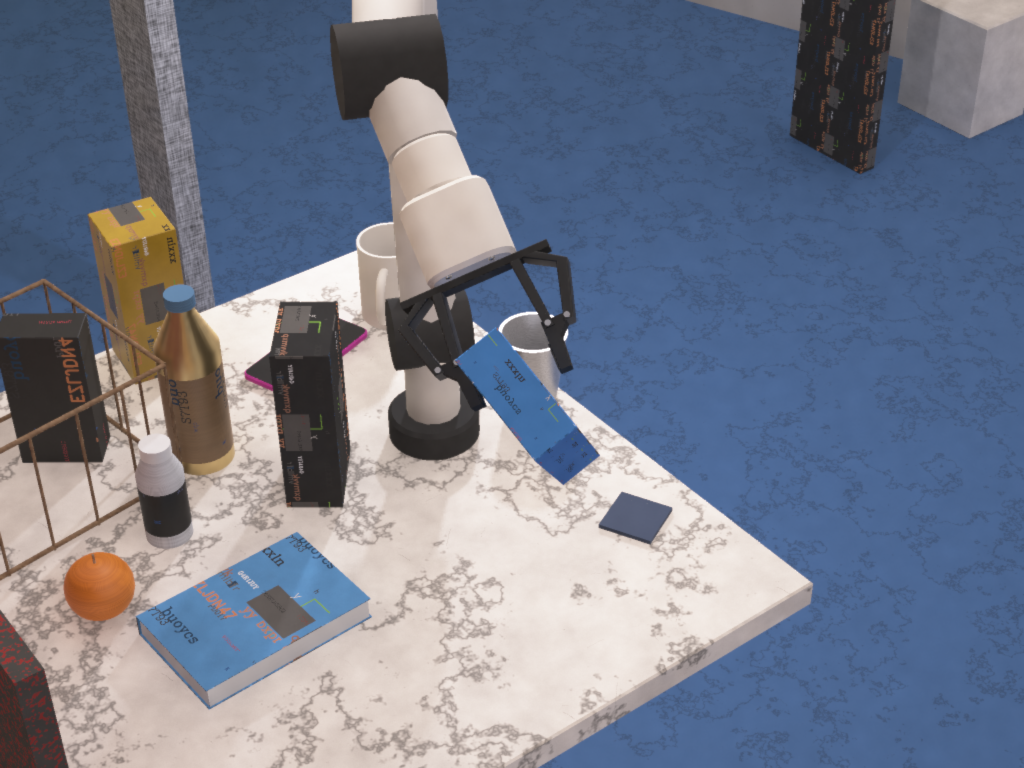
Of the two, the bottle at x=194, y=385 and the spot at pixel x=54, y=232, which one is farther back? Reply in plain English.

Of the bottle at x=194, y=385 and the spot at pixel x=54, y=232, the more remote from the camera is the spot at pixel x=54, y=232.

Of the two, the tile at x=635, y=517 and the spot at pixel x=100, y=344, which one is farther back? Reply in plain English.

Of the tile at x=635, y=517 and the spot at pixel x=100, y=344, the more remote from the camera is the spot at pixel x=100, y=344.

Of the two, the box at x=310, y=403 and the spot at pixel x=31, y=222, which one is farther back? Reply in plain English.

Of the box at x=310, y=403 and the spot at pixel x=31, y=222, the more remote from the camera is the spot at pixel x=31, y=222.

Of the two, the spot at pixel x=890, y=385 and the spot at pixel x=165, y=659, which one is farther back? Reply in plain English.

Of the spot at pixel x=890, y=385 and the spot at pixel x=165, y=659, the more remote from the camera is the spot at pixel x=890, y=385.

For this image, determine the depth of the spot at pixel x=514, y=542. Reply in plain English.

From the viewpoint of this photo, the spot at pixel x=514, y=542 is 1.69 m away.

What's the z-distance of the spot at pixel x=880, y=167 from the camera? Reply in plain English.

The range from the camera to the spot at pixel x=880, y=167 is 3.78 m.

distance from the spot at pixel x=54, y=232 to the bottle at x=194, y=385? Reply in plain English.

The direct distance between the spot at pixel x=54, y=232 and the bottle at x=194, y=385 works out to 2.03 m.

